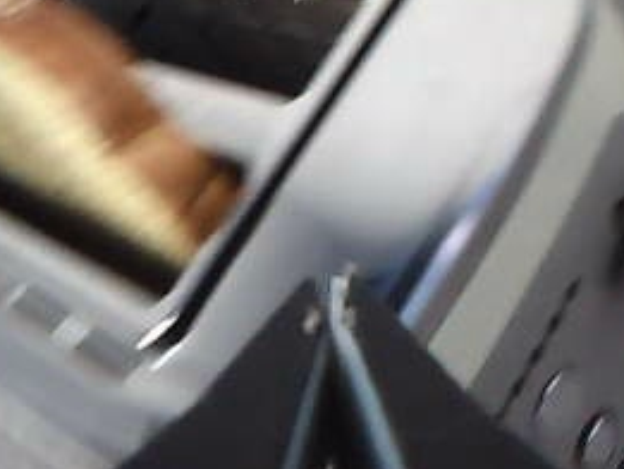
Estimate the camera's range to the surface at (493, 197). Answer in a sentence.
Its depth is about 20.1 cm.
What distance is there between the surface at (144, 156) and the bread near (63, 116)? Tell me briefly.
Roughly 2.0 cm in a straight line.
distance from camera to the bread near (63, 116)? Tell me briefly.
About 23.8 cm.
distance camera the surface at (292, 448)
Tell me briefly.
Maybe 9.2 cm.
